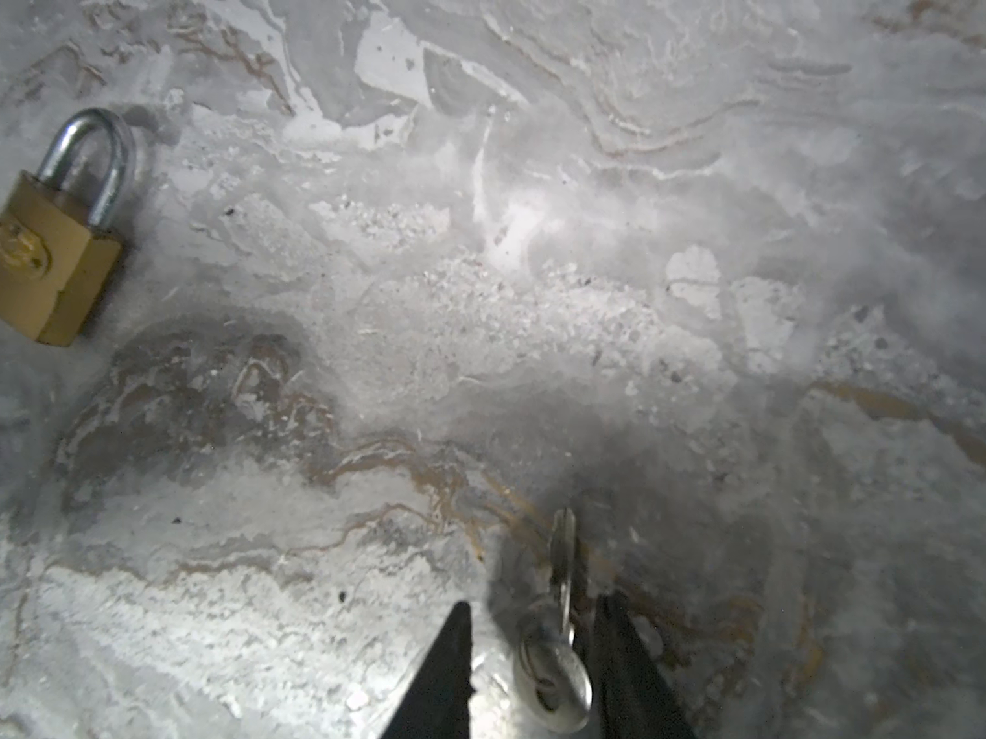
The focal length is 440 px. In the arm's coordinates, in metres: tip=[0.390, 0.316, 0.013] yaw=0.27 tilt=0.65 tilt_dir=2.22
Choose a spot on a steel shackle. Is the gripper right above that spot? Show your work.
Steel shackle: pixel (93, 120)
Where the gripper would land: (538, 613)
Gap right in the picture ≈ -0.151 m
Gap up in the picture ≈ 0.139 m
Picture right, in the arm's axes = (cos(yaw), sin(yaw)) = (cos(0.27), sin(0.27)) = (0.964, 0.267)
Picture up, in the arm's axes = (-sin(yaw), cos(yaw)) = (-0.267, 0.964)
Move = gap right * picture right + gap up * picture up = -0.151 * (0.964, 0.267) + 0.139 * (-0.267, 0.964) = (-0.183, 0.094) m
Target = tip + move = (0.390, 0.316) + (-0.183, 0.094) = (0.207, 0.410) m
Distance to move = sqrt((-0.183)^2 + 0.094^2) = 0.206 m
Lined up (within 0.02 m)? 0.206 >= 0.02, so no
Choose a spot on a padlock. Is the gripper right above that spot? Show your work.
Padlock: pixel (49, 255)
Where the gripper would land: (538, 613)
Gap right in the picture ≈ -0.159 m
Gap up in the picture ≈ 0.094 m
Picture right, in the arm's axes = (cos(yaw), sin(yaw)) = (cos(0.27), sin(0.27)) = (0.964, 0.267)
Picture up, in the arm's axes = (-sin(yaw), cos(yaw)) = (-0.267, 0.964)
Move = gap right * picture right + gap up * picture up = -0.159 * (0.964, 0.267) + 0.094 * (-0.267, 0.964) = (-0.178, 0.048) m
Target = tip + move = (0.390, 0.316) + (-0.178, 0.048) = (0.212, 0.364) m
Distance to move = sqrt((-0.178)^2 + 0.048^2) = 0.184 m
Lined up (within 0.02 m)? 0.184 >= 0.02, so no
